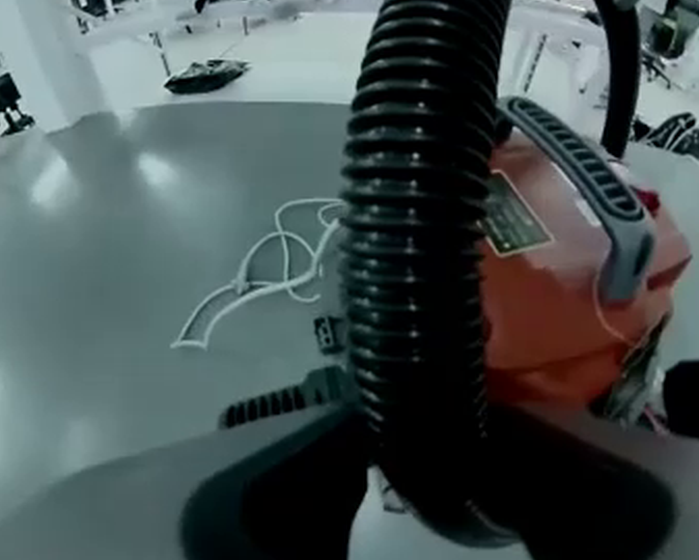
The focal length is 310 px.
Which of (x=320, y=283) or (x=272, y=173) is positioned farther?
(x=272, y=173)

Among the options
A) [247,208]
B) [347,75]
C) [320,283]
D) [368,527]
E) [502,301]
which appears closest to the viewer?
[502,301]

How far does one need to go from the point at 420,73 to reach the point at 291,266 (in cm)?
61.4

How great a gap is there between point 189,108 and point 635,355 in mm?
1322

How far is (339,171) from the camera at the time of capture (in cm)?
79.5

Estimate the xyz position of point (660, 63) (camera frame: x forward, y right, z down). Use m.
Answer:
(2.052, 3.649, -2.640)

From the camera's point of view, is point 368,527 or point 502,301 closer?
point 502,301

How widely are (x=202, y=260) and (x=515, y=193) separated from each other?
26.30 inches

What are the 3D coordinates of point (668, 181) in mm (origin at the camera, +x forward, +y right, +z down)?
(747, 1170, -352)

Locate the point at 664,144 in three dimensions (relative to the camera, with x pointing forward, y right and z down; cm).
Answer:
(98.8, 157.2, -67.9)

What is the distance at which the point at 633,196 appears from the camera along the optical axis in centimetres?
10.5

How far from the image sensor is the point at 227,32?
2230 mm

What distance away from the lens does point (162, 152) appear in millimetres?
888

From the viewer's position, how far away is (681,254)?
14.6 centimetres

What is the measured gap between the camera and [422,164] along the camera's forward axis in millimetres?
64

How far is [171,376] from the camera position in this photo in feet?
1.864

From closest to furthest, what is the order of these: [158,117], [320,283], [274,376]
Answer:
[274,376] < [320,283] < [158,117]

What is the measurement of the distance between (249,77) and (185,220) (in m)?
1.017

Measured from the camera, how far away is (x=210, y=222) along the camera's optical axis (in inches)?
28.87

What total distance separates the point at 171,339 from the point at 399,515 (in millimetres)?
515

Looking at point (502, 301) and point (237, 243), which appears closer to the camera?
point (502, 301)

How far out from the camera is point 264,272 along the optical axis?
655 millimetres

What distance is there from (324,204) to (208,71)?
1142 mm
